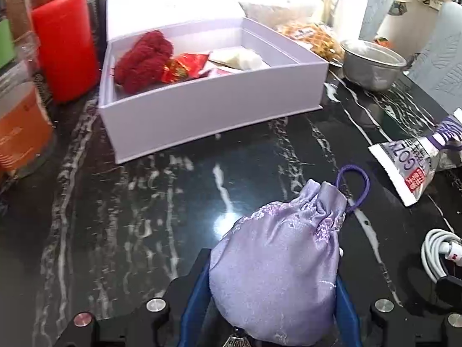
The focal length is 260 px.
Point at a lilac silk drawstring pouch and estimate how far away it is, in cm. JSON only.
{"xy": [274, 267], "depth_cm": 9.4}
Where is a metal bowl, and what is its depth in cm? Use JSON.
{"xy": [372, 65], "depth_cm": 28.3}
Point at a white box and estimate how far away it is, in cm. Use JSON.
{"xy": [162, 117], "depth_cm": 19.6}
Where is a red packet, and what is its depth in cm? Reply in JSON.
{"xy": [187, 65], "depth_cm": 27.1}
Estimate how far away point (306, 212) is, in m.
0.110
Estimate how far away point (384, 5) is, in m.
0.531
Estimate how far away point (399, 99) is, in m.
0.324
